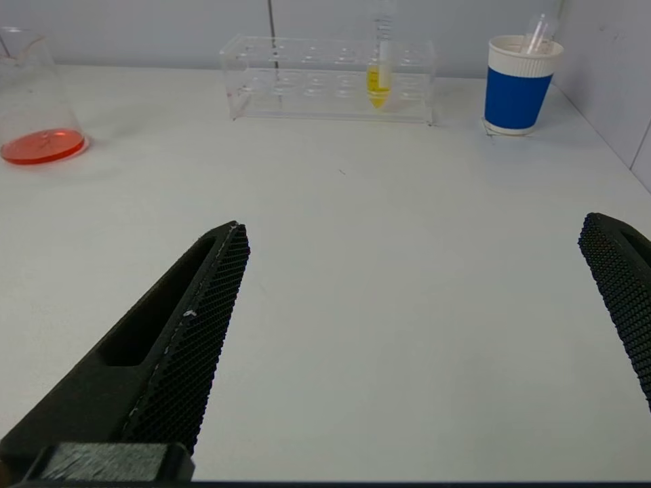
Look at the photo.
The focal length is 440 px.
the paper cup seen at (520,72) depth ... 45.0 centimeters
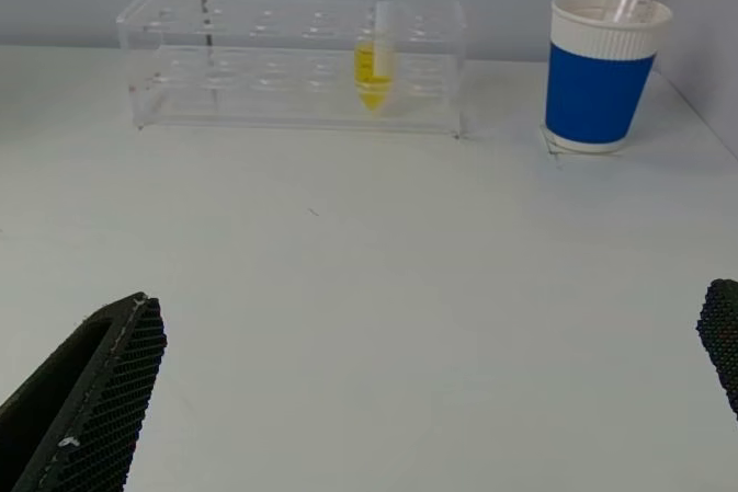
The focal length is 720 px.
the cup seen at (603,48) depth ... 45.0 centimeters
